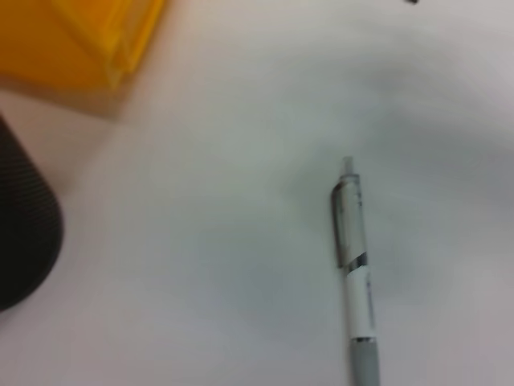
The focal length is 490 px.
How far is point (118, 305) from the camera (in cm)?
23.4
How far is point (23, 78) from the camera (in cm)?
27.3
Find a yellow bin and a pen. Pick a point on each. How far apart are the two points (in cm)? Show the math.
Yellow bin: pixel (58, 43), depth ≈ 22.6 cm
Pen: pixel (345, 199), depth ≈ 26.1 cm
Difference in the image plane ≈ 15.6 cm
Depth difference = 26.1 - 22.6 = 3.5 cm
Total distance = √(difference in the image plane² + depth difference²) = √(15.6² + 3.5²) = 16.0 cm
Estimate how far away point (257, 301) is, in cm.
24.0
